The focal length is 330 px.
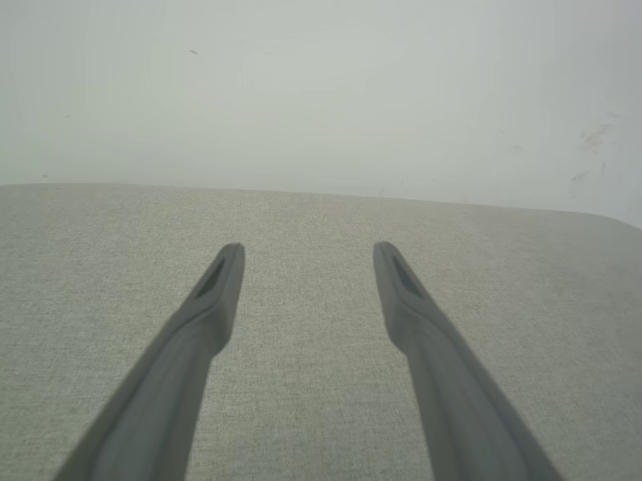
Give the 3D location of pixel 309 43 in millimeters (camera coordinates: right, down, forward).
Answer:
(-18, -323, 522)

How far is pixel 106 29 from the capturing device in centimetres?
47.0

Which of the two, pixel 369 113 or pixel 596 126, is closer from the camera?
pixel 369 113

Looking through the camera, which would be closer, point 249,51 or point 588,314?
point 588,314

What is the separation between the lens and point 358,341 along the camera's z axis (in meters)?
0.25

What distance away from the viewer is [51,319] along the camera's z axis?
0.23m

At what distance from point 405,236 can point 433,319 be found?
0.33 m

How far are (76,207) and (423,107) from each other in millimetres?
569

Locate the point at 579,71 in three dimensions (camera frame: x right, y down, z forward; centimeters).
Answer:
(50.8, -33.1, 61.0)

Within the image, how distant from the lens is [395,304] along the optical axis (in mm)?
80

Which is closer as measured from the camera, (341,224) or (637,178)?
(341,224)

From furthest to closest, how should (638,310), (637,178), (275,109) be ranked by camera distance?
1. (637,178)
2. (275,109)
3. (638,310)

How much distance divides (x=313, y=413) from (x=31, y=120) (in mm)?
647

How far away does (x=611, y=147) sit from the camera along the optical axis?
71.7 centimetres

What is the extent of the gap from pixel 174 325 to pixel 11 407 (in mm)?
190

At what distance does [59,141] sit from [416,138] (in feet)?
2.11

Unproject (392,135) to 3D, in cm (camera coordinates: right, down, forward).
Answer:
(13.9, -20.3, 62.8)

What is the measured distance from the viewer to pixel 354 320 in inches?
10.40

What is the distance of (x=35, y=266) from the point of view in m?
0.27

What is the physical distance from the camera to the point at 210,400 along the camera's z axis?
19.9cm

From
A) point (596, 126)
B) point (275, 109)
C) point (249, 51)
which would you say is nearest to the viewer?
point (249, 51)

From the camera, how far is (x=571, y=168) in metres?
0.73

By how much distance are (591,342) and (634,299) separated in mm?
125
